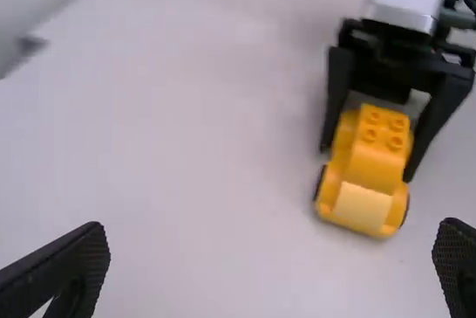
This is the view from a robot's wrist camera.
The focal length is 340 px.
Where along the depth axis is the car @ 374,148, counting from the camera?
8.6 in
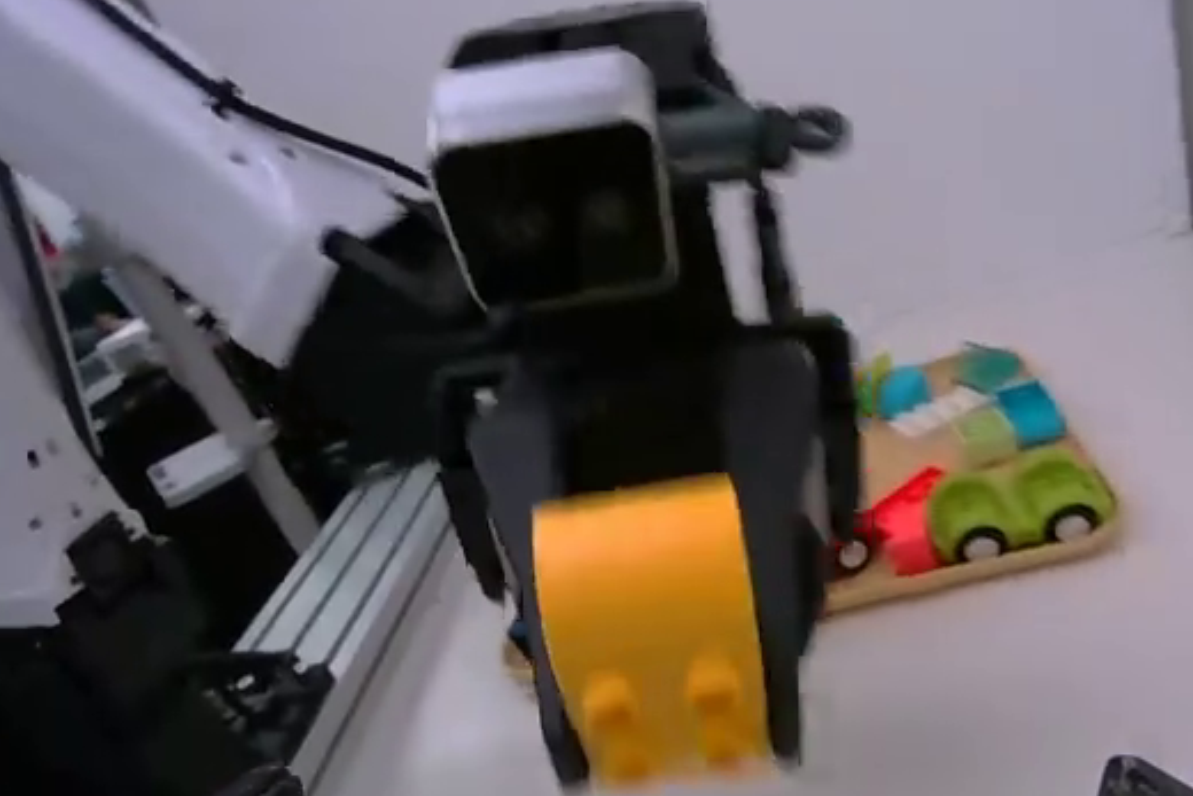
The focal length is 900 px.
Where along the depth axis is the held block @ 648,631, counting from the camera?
5.4 in
